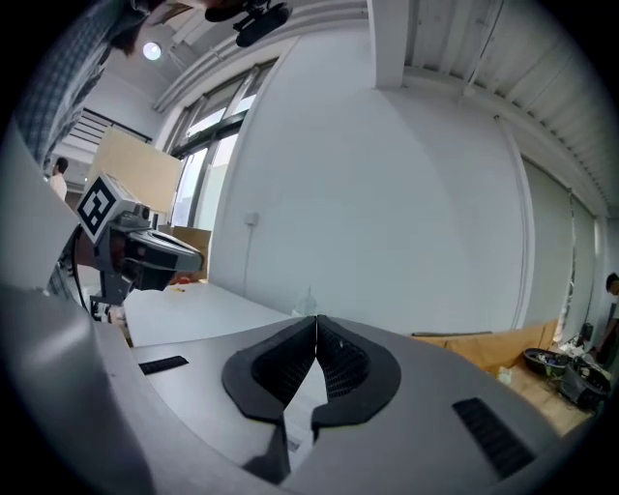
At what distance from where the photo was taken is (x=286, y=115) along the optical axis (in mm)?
907

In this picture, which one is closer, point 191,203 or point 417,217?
point 417,217

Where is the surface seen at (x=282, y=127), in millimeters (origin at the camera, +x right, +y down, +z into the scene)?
(-250, -894, 908)

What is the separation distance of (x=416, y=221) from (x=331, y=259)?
1.626 ft

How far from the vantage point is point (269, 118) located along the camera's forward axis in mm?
952

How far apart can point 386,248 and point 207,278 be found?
4.595 feet

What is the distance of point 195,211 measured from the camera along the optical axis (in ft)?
5.315

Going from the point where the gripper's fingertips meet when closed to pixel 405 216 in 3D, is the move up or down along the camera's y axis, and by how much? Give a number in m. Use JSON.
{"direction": "up", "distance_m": 0.208}

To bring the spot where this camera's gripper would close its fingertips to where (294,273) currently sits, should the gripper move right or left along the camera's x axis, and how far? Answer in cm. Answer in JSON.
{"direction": "left", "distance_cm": 11.8}

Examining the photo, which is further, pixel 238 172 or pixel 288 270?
pixel 238 172

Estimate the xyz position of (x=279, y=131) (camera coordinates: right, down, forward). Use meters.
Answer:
(-0.278, -0.853, 0.914)

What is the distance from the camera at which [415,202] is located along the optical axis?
2.216ft

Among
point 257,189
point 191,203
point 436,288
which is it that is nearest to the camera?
point 436,288

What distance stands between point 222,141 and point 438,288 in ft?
9.118

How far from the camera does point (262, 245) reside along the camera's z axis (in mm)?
901

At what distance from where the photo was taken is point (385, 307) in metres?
0.688

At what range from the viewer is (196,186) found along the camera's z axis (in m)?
1.583

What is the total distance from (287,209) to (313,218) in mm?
178

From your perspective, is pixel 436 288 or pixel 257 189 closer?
pixel 436 288

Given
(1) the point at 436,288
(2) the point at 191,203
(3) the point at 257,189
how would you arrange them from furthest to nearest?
(2) the point at 191,203 > (3) the point at 257,189 > (1) the point at 436,288

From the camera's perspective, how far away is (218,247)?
1.011 metres

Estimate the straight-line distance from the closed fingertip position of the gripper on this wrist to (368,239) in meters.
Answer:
0.690

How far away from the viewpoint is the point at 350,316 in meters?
0.727

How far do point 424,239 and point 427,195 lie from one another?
24.1 centimetres

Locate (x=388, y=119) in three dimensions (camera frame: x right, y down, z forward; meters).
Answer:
(0.469, -0.823, 0.714)

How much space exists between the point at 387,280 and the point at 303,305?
1.570ft

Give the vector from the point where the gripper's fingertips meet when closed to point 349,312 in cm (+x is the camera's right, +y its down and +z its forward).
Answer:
(18.6, 30.6, 62.5)
